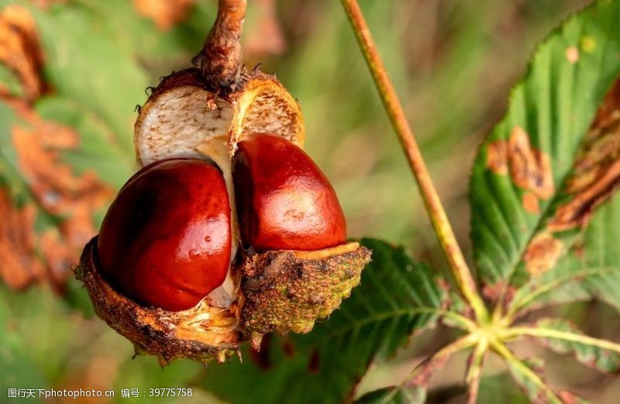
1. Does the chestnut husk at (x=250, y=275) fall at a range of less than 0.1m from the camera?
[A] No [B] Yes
A
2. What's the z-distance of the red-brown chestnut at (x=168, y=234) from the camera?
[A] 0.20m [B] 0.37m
A
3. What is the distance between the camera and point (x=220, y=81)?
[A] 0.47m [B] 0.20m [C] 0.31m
B
